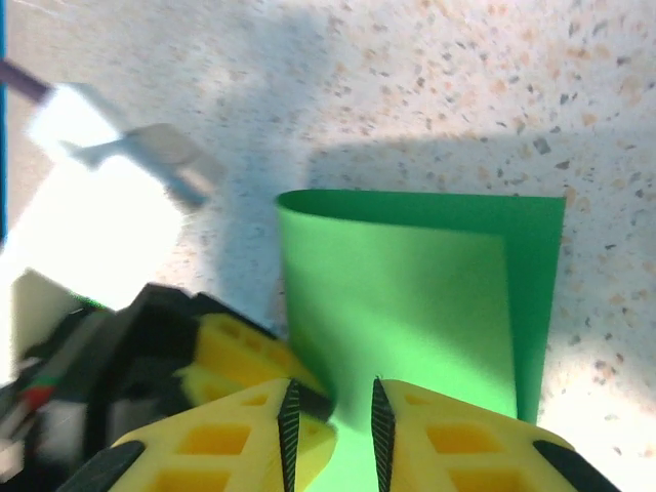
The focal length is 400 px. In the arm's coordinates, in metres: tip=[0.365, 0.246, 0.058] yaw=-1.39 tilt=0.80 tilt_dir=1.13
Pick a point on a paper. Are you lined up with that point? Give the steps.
Paper: at (411, 297)
Where the gripper would land if it went straight down: (423, 356)
Gap right in the image ≈ -0.003 m
Gap up in the image ≈ 0.019 m
Image right, in the arm's axes = (cos(yaw), sin(yaw)) = (cos(-1.39), sin(-1.39)) = (0.180, -0.984)
Image up, in the arm's axes = (-sin(yaw), cos(yaw)) = (0.984, 0.180)
Move = gap right · image right + gap up · image up = -0.003 · (0.180, -0.984) + 0.019 · (0.984, 0.180) = (0.018, 0.006) m
New position = tip + move = (0.365, 0.246) + (0.018, 0.006) = (0.383, 0.252) m
Distance to move = √(0.018² + 0.006²) = 0.019 m
Lined up (within 0.02 m)? 0.019 < 0.02, so yes
